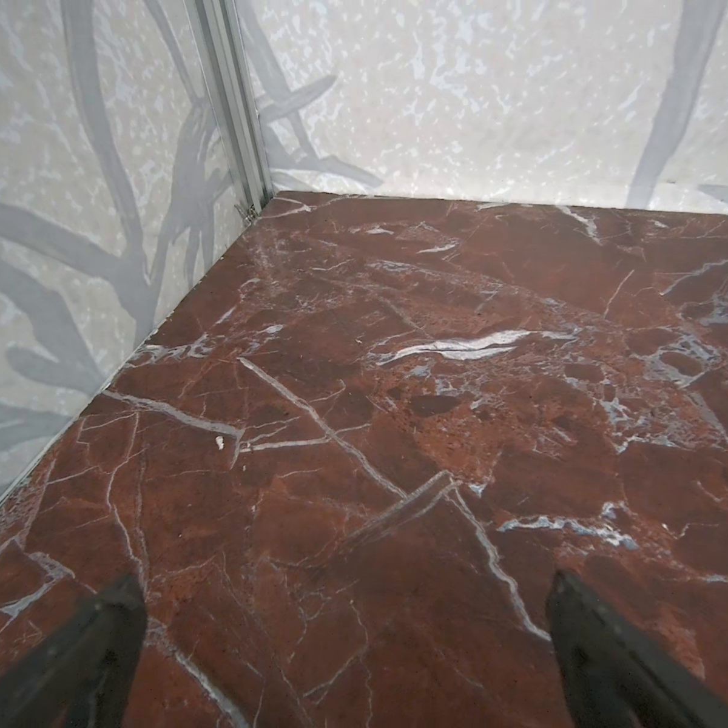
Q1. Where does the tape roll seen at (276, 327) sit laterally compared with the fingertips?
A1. I don't see any tape roll in this image.

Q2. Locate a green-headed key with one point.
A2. I can't see the green-headed key here.

